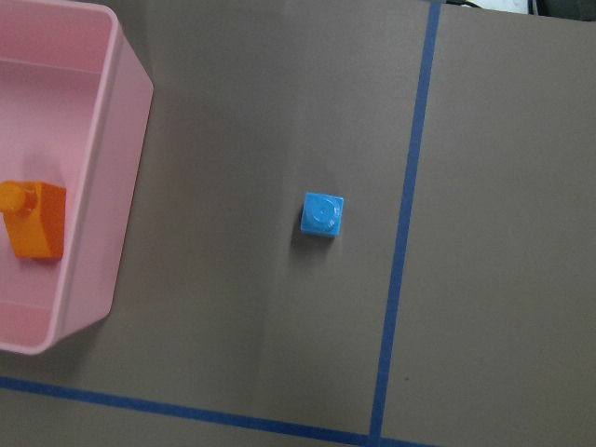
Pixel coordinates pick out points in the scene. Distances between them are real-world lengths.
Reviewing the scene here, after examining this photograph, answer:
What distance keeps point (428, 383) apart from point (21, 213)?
0.363m

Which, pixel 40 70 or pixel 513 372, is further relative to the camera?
pixel 40 70

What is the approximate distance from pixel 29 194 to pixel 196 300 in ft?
0.519

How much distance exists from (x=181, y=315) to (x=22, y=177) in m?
0.193

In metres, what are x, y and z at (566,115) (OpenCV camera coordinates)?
(0.243, -0.097, 0.390)

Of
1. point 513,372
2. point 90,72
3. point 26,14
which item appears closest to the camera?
point 26,14

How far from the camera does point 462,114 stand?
0.392 metres

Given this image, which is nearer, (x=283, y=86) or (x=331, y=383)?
(x=331, y=383)

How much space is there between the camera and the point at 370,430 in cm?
36.7

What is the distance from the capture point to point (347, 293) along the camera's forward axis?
1.241ft

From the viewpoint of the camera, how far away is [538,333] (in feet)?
1.221

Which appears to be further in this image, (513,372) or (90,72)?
(90,72)

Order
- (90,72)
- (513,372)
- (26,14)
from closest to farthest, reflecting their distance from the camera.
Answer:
1. (26,14)
2. (513,372)
3. (90,72)

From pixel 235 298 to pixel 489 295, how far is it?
223 mm

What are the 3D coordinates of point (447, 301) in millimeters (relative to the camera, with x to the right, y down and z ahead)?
(129, 69, 376)

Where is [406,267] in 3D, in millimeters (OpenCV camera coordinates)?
(95, 40, 380)

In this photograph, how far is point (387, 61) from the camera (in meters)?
0.399

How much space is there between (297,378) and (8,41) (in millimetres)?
380

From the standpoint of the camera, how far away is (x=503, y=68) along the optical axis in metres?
0.396

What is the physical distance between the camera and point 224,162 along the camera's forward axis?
0.392 meters

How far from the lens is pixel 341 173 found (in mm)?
389

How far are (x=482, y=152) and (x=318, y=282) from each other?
0.619ft

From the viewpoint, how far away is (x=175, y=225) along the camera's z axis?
387 mm
